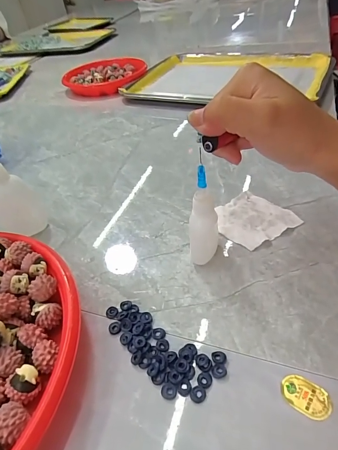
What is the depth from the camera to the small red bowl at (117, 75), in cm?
64.6
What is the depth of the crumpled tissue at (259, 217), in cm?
29.4
